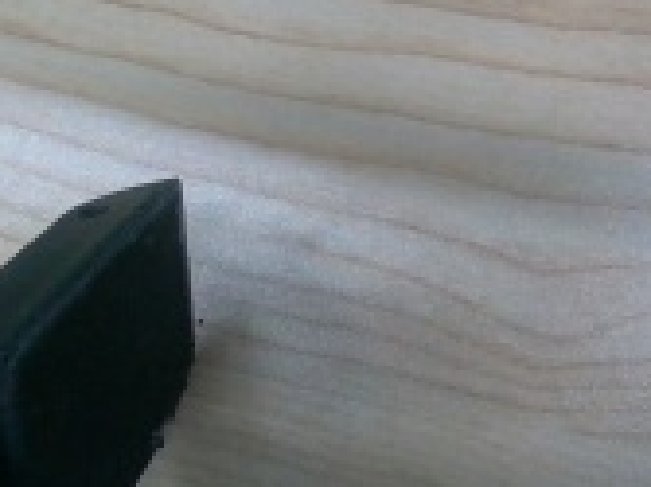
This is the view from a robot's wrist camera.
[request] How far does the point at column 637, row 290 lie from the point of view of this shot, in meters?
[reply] about 0.103 m
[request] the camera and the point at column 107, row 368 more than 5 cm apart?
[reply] yes
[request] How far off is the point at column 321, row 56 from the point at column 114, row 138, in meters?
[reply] about 0.031 m
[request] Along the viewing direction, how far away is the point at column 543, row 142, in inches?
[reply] about 4.4 in
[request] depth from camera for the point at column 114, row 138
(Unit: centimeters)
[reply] about 12.2 cm
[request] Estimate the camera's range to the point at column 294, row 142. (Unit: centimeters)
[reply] about 11.8 cm
